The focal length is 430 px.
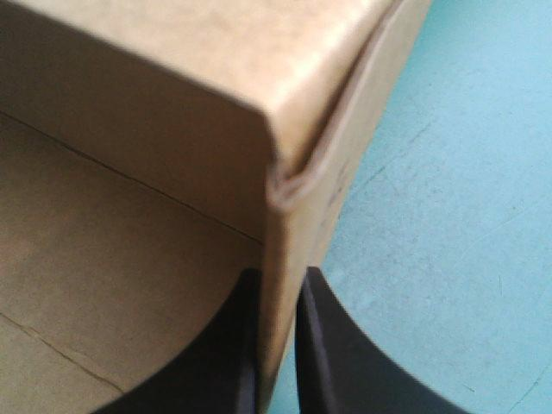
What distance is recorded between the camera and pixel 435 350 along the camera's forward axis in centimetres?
24.0

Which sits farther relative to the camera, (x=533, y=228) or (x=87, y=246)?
(x=533, y=228)

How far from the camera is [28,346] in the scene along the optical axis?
0.728ft

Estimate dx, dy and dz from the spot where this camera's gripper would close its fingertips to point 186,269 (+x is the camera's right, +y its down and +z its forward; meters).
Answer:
(-0.051, 0.014, 0.118)

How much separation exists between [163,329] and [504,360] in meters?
0.190

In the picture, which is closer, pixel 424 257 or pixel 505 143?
pixel 424 257

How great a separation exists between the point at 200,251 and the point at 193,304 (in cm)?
2.9

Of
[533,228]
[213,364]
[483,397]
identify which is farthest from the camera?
[533,228]

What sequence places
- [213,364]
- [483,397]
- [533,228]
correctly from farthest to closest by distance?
[533,228]
[483,397]
[213,364]

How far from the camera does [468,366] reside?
23.8cm

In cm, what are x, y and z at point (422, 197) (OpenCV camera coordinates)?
(9.9, 0.7, 28.7)

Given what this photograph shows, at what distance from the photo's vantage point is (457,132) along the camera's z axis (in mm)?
317

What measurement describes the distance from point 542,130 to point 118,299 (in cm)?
31.9

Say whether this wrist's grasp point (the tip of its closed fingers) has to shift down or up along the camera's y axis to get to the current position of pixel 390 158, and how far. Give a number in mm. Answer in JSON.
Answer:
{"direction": "up", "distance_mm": 52}

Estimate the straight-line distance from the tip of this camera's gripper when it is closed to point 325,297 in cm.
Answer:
2.5

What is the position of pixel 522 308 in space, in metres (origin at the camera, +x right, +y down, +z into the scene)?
(0.147, 0.072, 0.256)

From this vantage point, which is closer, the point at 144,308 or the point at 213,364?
the point at 213,364

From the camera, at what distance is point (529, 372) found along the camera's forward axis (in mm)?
239

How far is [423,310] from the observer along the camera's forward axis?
0.251 meters

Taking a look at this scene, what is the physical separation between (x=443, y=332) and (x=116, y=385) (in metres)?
0.180

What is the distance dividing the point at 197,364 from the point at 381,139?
26.0cm

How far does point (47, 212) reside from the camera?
0.240m

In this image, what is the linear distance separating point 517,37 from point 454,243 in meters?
0.217

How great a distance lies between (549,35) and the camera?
37.8 centimetres

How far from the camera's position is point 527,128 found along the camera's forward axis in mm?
324

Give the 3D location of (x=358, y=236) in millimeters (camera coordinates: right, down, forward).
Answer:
(53, 32, 270)

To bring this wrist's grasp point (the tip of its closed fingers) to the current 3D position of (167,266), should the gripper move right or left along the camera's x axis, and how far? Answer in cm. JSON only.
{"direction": "left", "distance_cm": 6.2}
